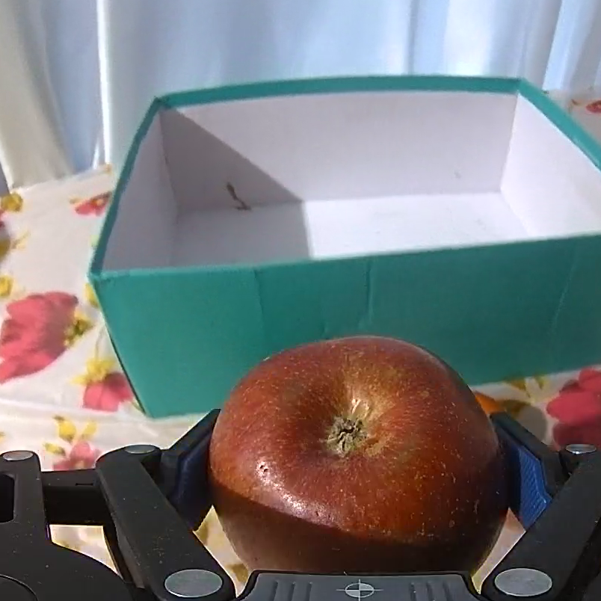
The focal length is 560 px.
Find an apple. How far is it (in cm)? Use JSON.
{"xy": [353, 454], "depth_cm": 9.7}
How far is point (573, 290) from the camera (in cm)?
27.8
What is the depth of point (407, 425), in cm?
10.0
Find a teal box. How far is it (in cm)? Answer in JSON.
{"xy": [449, 215], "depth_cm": 45.2}
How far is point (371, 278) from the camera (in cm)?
24.9
